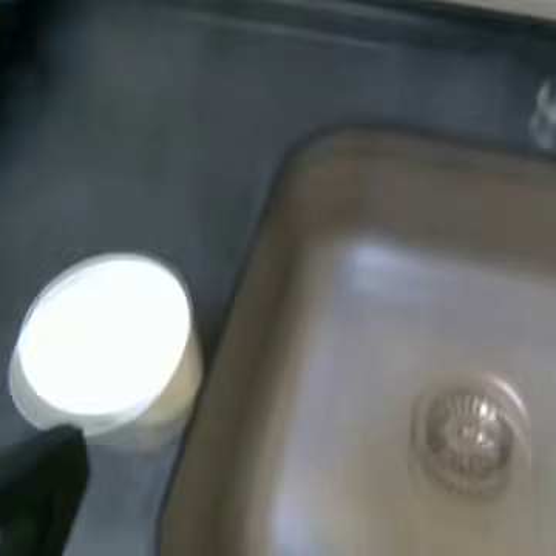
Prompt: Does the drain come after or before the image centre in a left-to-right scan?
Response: after

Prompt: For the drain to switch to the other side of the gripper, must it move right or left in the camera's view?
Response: left

